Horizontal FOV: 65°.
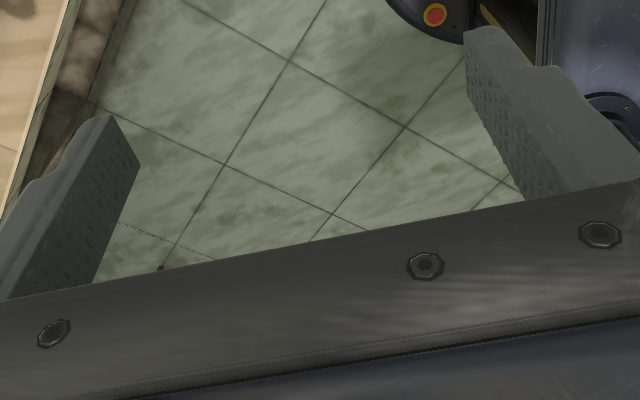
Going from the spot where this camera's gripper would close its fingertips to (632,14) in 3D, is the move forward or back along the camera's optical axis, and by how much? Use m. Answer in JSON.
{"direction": "forward", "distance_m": 0.231}

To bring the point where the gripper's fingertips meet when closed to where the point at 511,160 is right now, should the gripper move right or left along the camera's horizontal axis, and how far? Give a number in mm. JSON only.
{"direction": "right", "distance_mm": 53}

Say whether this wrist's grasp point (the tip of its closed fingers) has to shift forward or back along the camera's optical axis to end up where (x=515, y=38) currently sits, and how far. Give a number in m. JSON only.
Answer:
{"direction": "forward", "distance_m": 0.662}

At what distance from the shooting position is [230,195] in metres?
1.65

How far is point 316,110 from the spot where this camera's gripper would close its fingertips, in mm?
1332

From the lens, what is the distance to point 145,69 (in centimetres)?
136.8

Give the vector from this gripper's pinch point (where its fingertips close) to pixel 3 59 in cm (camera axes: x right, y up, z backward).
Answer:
(-37.7, 14.2, -46.4)

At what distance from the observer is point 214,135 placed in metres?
1.51

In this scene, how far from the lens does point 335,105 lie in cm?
145.6

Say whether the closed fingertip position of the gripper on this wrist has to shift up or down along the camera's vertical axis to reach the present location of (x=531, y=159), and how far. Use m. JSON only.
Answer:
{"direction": "down", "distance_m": 0.021}

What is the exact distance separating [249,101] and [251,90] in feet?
0.12

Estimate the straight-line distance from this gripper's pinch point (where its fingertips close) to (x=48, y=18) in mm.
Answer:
562

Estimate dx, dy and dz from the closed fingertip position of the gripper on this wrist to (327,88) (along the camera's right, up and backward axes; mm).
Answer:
(30, 284, -1268)

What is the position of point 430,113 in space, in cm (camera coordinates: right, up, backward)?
(32.4, 25.4, -148.3)

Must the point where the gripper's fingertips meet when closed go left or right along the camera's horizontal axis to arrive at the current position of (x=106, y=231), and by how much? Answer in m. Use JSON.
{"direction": "left", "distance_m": 0.048}

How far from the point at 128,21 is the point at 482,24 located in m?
0.86

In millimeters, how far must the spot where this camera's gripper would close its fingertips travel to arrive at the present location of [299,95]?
1308

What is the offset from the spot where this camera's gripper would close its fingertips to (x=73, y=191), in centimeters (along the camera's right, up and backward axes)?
(-5.2, -2.7, 2.7)

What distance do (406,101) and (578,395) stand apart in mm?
1459

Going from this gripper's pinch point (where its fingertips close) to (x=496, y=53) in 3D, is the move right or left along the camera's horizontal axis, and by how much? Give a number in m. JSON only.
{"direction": "right", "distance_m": 0.053}
